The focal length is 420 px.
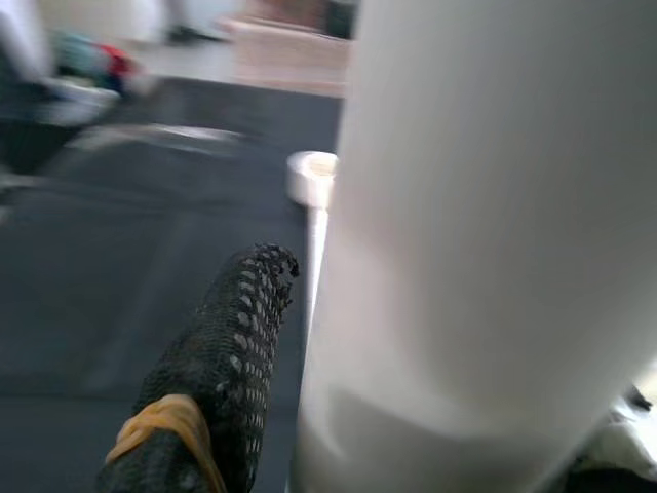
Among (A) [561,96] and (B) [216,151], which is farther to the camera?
(B) [216,151]

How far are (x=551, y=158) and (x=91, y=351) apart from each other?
29.9cm

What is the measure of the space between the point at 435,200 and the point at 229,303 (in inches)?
1.46

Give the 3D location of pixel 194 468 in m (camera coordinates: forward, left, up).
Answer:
(0.063, 0.021, -0.035)

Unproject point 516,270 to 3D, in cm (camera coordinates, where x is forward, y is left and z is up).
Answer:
(5.5, -2.5, -0.4)

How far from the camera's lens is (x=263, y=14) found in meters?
1.007

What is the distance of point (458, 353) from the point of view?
2.71 inches

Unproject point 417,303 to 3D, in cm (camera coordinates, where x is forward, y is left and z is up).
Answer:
(7.0, -1.5, -1.0)

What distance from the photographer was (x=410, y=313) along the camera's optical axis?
0.070m

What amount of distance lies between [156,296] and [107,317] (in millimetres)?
36

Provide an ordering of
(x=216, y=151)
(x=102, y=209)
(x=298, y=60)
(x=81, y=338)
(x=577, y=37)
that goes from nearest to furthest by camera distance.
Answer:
(x=577, y=37), (x=81, y=338), (x=102, y=209), (x=216, y=151), (x=298, y=60)

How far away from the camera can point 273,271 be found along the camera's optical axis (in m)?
0.082

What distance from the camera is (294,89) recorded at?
3.400 ft

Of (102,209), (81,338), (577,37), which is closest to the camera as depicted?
(577,37)

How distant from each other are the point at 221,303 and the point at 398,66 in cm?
4.5

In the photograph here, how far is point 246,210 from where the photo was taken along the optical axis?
0.410 metres

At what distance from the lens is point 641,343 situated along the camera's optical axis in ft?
0.217

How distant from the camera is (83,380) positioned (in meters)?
0.256

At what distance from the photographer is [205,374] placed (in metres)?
0.061

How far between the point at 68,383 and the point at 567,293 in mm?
288

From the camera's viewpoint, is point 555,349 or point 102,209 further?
point 102,209

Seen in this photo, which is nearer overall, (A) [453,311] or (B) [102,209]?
(A) [453,311]

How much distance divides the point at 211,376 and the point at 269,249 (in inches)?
1.32
